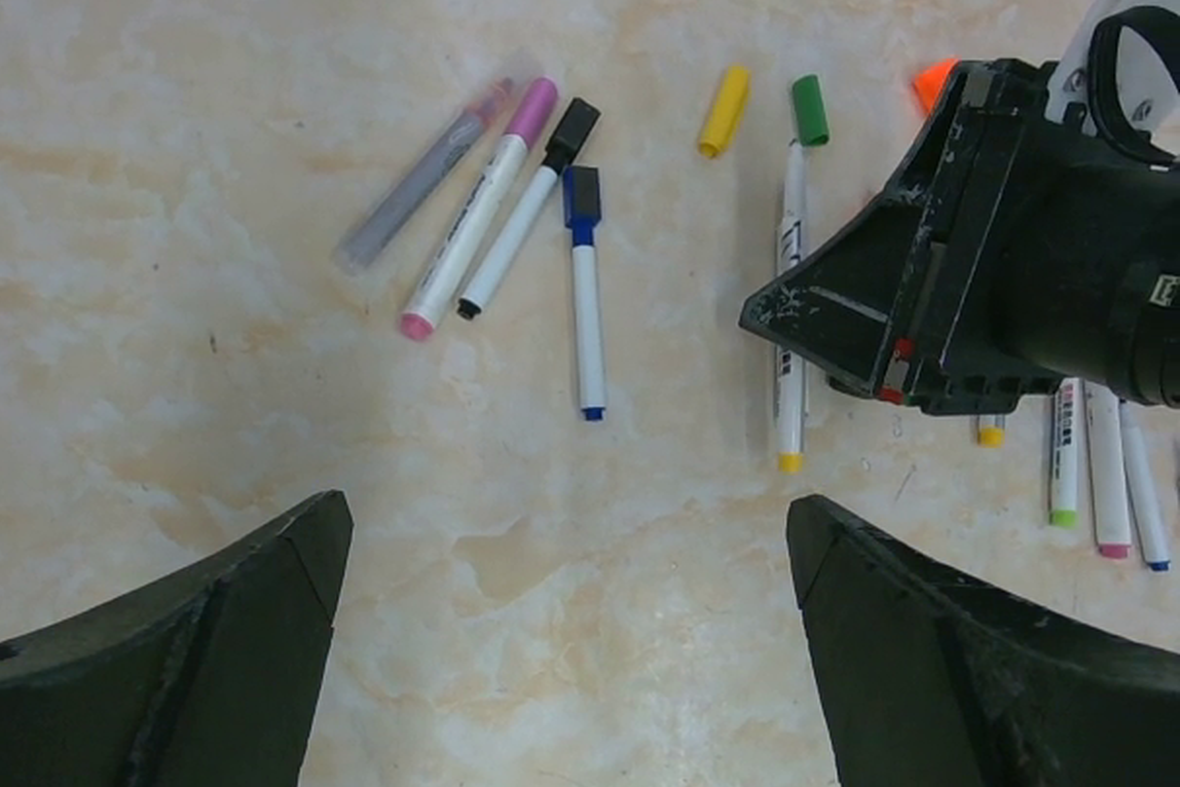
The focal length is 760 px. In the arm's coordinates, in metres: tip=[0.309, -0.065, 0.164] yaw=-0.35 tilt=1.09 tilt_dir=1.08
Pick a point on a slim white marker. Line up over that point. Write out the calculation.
Slim white marker: at (425, 310)
Going straight down, the gripper lands at: (479, 544)
Gap right in the picture ≈ -0.024 m
Gap up in the picture ≈ 0.085 m
Picture right, in the arm's axes = (cos(yaw), sin(yaw)) = (cos(-0.35), sin(-0.35)) = (0.939, -0.343)
Picture up, in the arm's axes = (-sin(yaw), cos(yaw)) = (0.343, 0.939)
Move = gap right × picture right + gap up × picture up = -0.024 × (0.939, -0.343) + 0.085 × (0.343, 0.939) = (0.007, 0.088) m
Goal = tip + move = (0.309, -0.065) + (0.007, 0.088) = (0.316, 0.023) m
Length of the move = √(0.007² + 0.088²) = 0.088 m
Lined up before moving (within 0.02 m)? 0.088 ≥ 0.02, so no
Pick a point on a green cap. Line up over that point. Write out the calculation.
Green cap: at (805, 94)
Going straight down, the gripper lands at: (479, 544)
Gap right in the picture ≈ 0.144 m
Gap up in the picture ≈ 0.204 m
Picture right, in the arm's axes = (cos(yaw), sin(yaw)) = (cos(-0.35), sin(-0.35)) = (0.939, -0.343)
Picture up, in the arm's axes = (-sin(yaw), cos(yaw)) = (0.343, 0.939)
Move = gap right × picture right + gap up × picture up = 0.144 × (0.939, -0.343) + 0.204 × (0.343, 0.939) = (0.205, 0.142) m
Goal = tip + move = (0.309, -0.065) + (0.205, 0.142) = (0.514, 0.077) m
Length of the move = √(0.205² + 0.142²) = 0.249 m
Lined up before moving (within 0.02 m)? 0.249 ≥ 0.02, so no
